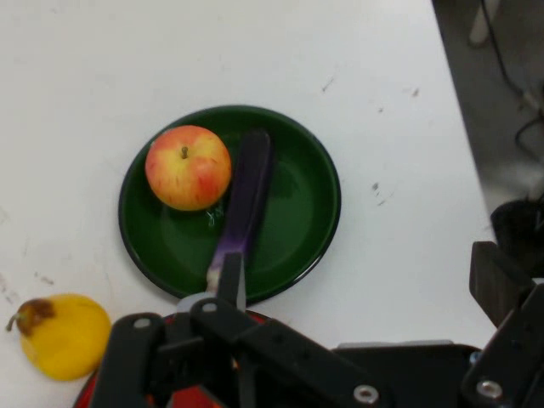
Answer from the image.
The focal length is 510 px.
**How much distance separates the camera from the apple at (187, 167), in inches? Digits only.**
19.0

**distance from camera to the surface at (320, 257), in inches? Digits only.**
18.9

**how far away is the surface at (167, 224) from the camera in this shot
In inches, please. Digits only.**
21.1

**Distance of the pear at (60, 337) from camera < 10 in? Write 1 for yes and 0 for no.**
0

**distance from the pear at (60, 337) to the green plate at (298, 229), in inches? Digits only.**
9.3

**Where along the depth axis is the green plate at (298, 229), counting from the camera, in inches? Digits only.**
20.5

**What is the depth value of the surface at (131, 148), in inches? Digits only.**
23.0

